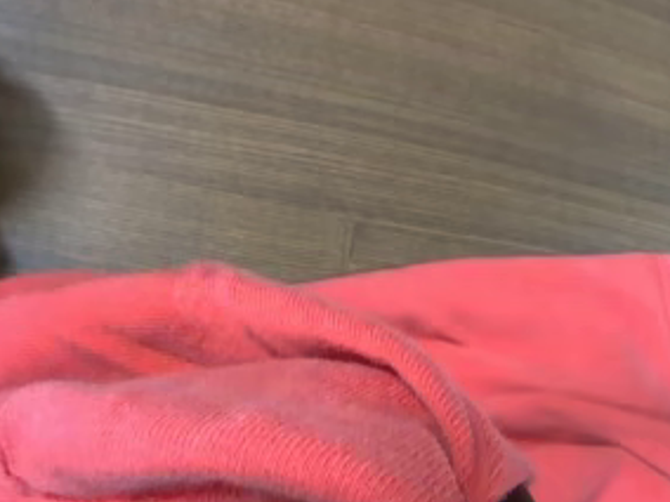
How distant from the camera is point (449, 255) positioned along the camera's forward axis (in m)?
0.36

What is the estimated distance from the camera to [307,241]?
0.35 m

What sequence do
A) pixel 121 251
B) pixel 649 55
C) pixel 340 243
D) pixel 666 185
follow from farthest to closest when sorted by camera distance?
pixel 649 55
pixel 666 185
pixel 340 243
pixel 121 251

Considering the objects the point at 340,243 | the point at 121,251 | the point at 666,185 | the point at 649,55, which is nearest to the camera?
the point at 121,251

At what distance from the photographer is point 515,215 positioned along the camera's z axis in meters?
0.38

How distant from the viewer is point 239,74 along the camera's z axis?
1.213 feet

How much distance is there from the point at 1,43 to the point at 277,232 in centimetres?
13.9

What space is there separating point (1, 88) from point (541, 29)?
27.6cm

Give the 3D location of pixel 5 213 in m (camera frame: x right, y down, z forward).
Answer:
(-0.126, -0.015, 0.324)

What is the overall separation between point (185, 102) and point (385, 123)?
0.309 ft

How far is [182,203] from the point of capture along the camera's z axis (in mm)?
342

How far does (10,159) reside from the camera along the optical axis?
33.1cm

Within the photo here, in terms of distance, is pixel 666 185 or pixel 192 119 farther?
pixel 666 185

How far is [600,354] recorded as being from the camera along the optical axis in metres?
0.35

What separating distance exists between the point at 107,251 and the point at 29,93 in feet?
0.25

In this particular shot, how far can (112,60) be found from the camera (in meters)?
0.36

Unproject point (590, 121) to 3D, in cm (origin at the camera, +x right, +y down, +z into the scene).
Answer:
(14.4, -7.3, 41.4)

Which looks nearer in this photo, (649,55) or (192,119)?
(192,119)

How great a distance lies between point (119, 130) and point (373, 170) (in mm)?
113

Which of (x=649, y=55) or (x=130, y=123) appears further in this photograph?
(x=649, y=55)

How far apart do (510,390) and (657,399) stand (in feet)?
0.26

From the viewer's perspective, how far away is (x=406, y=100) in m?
0.39

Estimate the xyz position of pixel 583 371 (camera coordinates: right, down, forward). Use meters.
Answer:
(0.117, 0.057, 0.348)
